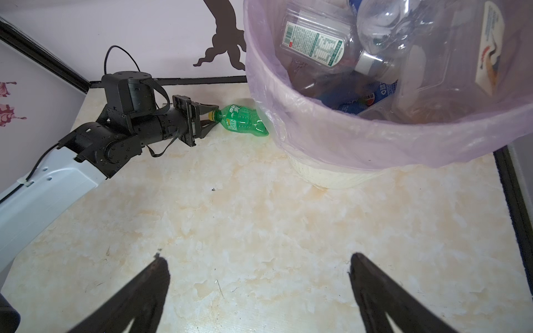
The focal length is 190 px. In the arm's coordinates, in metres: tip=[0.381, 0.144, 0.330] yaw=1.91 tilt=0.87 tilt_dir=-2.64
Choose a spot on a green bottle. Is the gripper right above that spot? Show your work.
Green bottle: pixel (239, 119)
Where the gripper would land: (287, 245)
Gap right in the picture ≈ -0.089 m
Gap up in the picture ≈ 0.252 m
Picture right, in the arm's axes = (cos(yaw), sin(yaw)) = (cos(1.91), sin(1.91)) = (-0.333, 0.943)
Picture up, in the arm's axes = (-sin(yaw), cos(yaw)) = (-0.943, -0.333)
Move = gap right × picture right + gap up × picture up = -0.089 × (-0.333, 0.943) + 0.252 × (-0.943, -0.333) = (-0.208, -0.168) m
New position = tip + move = (0.381, 0.144) + (-0.208, -0.168) = (0.173, -0.024) m
Length of the move = √((-0.208)² + (-0.168)²) = 0.267 m
Lined up (within 0.02 m)? 0.267 ≥ 0.02, so no
